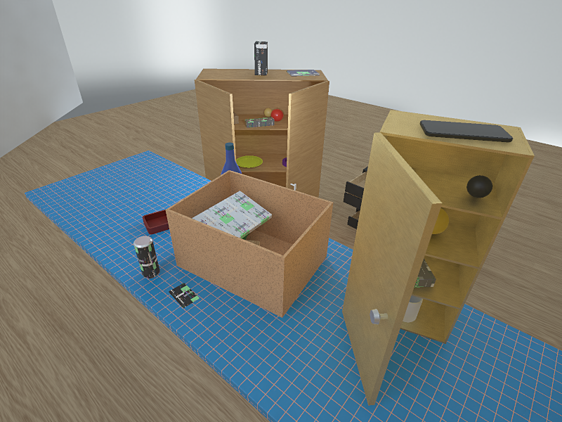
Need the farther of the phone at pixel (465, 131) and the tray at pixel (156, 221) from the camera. The tray
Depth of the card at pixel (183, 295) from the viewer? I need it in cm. 100.7 cm
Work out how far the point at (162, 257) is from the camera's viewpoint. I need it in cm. 114.5 cm
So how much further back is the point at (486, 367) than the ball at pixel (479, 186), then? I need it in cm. 13.7 cm
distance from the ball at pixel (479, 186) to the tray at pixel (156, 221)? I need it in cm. 107.9 cm
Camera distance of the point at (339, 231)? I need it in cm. 264.6 cm
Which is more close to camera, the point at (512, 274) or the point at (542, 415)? The point at (542, 415)
